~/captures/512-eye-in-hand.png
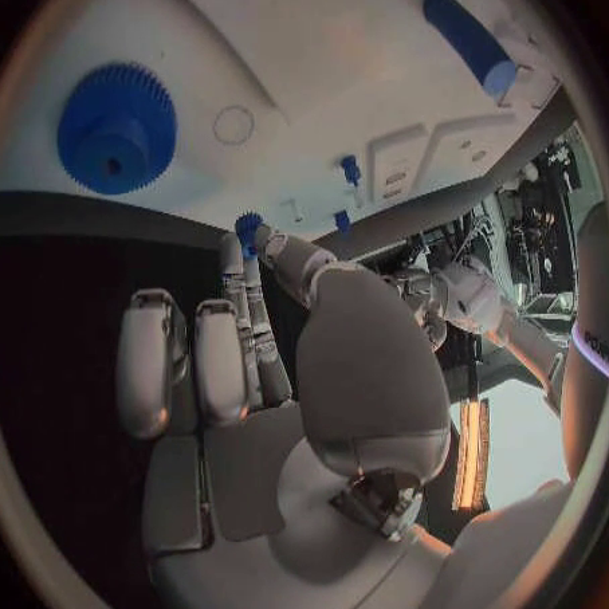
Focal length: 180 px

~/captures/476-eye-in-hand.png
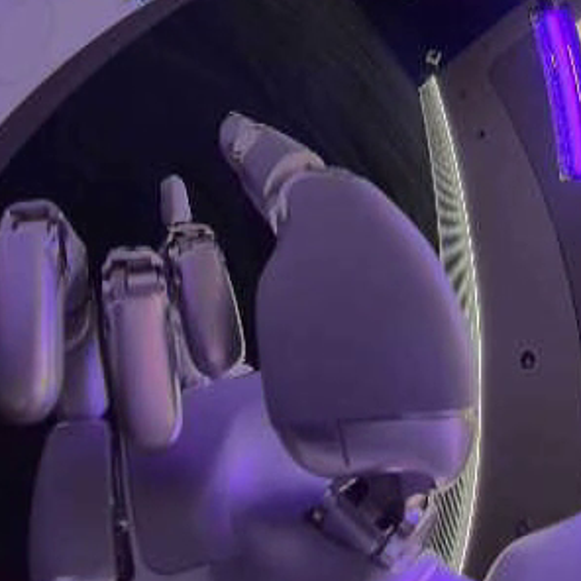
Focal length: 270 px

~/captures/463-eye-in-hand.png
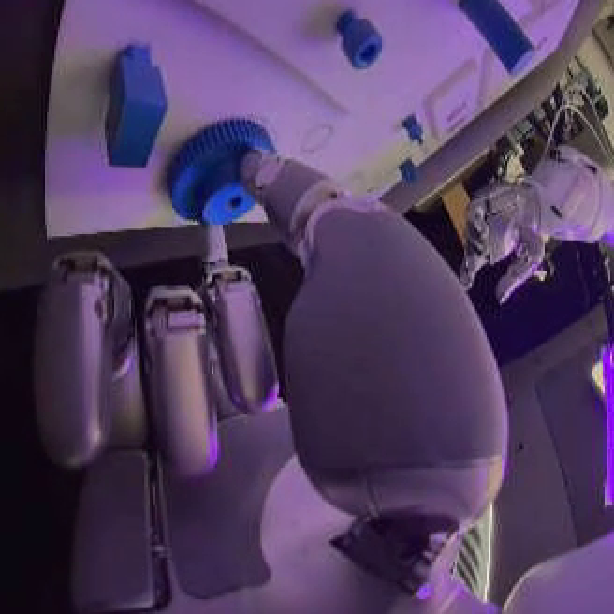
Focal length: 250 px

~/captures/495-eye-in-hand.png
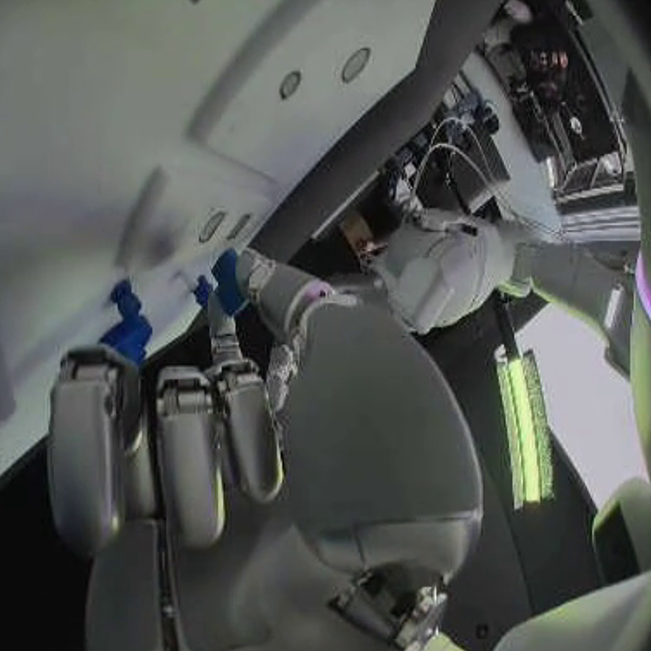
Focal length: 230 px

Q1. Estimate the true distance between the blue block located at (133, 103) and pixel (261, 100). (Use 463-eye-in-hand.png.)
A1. 67 mm.

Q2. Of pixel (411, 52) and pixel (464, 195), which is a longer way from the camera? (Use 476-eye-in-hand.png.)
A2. Pixel (411, 52).

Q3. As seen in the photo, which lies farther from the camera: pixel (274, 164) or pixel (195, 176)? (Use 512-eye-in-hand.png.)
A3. Pixel (274, 164).

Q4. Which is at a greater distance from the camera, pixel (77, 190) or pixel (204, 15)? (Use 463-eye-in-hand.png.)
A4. Pixel (77, 190).

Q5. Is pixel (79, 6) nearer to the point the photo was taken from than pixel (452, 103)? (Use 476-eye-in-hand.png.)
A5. Yes.

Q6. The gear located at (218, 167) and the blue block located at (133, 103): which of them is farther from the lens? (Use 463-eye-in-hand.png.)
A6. The gear.

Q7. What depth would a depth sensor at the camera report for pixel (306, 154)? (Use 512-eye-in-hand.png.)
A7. 123 mm.

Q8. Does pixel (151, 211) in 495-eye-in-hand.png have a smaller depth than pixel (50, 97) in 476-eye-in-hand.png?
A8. Yes.

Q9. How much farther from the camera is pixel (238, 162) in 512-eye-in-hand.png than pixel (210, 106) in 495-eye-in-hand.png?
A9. 39 mm.

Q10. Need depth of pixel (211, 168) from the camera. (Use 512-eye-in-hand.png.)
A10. 102 mm.

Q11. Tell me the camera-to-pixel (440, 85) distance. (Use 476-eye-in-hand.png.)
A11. 2004 mm.

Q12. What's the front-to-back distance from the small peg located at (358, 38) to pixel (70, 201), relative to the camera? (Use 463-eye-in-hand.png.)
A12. 20 mm.

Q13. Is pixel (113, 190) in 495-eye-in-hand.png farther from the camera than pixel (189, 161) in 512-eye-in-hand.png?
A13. No.

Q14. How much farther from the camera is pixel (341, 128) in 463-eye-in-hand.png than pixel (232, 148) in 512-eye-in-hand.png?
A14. 59 mm.

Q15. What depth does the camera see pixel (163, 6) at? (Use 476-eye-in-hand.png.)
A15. 272 mm.

